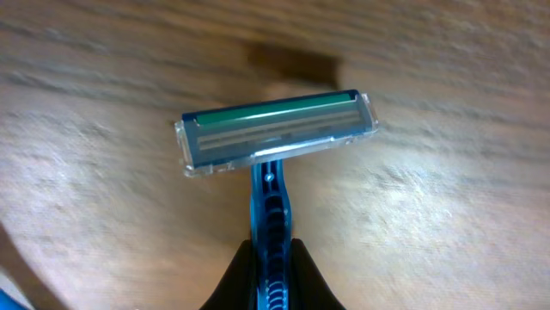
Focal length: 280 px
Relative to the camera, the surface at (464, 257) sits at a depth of 10.9 cm.
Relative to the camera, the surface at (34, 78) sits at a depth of 6.2 cm.
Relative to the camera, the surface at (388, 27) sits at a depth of 6.2 cm.
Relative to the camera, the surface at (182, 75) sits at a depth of 6.4 cm.
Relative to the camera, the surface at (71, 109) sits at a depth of 6.6 cm.
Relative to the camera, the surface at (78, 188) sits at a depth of 7.8 cm.
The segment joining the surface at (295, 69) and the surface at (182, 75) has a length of 2.6 cm.
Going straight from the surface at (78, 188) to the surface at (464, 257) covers 13.7 cm.
